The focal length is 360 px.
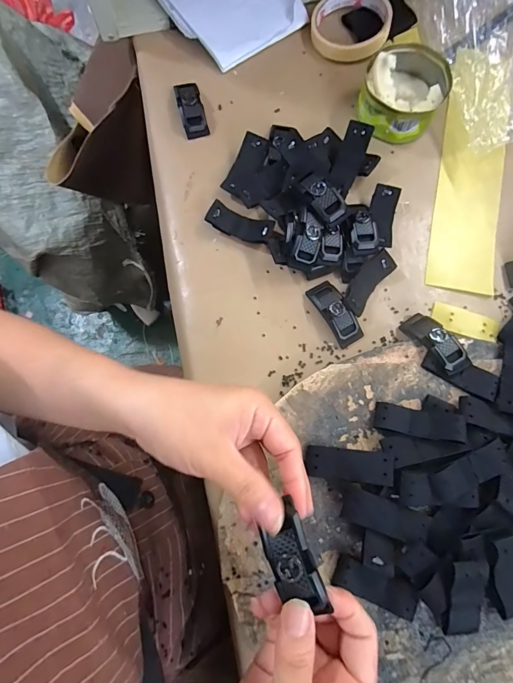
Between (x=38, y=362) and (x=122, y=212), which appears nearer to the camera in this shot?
(x=38, y=362)

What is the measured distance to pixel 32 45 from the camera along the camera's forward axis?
2.394 ft

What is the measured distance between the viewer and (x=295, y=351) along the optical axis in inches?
13.48

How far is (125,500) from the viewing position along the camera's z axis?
0.325 meters

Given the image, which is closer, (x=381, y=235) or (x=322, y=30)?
(x=381, y=235)

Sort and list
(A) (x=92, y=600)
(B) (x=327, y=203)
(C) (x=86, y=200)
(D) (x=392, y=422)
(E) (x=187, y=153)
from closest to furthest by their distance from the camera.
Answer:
(A) (x=92, y=600) < (D) (x=392, y=422) < (B) (x=327, y=203) < (E) (x=187, y=153) < (C) (x=86, y=200)

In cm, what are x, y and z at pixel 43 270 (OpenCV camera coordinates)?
(-46.7, -15.7, 80.1)

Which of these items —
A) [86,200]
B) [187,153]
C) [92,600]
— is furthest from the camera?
[86,200]

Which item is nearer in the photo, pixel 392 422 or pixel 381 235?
pixel 392 422

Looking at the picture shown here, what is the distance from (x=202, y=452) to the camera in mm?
205

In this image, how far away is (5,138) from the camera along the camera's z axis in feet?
2.350

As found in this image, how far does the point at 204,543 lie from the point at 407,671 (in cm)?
19.6

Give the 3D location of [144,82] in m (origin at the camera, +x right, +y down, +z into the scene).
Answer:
(-0.130, -0.300, 0.423)

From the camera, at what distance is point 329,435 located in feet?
1.023

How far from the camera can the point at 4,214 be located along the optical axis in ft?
2.405

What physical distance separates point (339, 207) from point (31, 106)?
70.3 centimetres

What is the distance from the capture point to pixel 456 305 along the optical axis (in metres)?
0.356

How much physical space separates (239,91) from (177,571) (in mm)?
504

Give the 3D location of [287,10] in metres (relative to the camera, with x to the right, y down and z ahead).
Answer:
(0.036, -0.381, 0.419)

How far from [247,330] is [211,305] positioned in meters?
0.042

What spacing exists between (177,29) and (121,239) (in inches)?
17.61

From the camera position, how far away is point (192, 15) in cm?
41.5

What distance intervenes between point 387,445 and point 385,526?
6.1 cm
